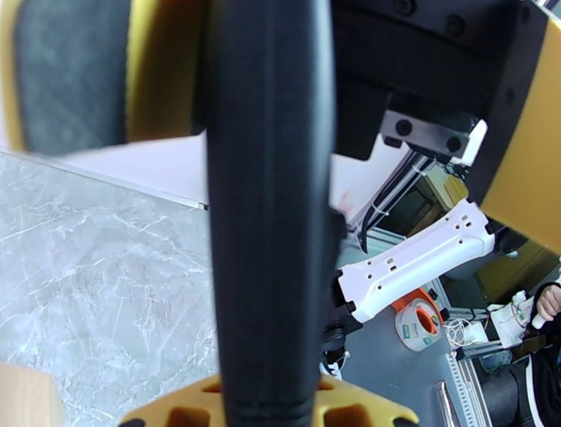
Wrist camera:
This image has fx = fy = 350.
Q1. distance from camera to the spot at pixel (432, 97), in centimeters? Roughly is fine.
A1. about 9 centimeters

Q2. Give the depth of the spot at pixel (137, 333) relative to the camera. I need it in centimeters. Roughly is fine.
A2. about 38 centimeters

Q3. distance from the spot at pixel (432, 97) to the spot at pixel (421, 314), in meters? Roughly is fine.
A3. about 0.65 meters

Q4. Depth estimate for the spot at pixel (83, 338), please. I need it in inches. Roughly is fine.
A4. about 13 inches

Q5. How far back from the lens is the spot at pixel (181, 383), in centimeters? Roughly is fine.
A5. about 37 centimeters

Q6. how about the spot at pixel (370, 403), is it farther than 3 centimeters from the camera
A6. yes

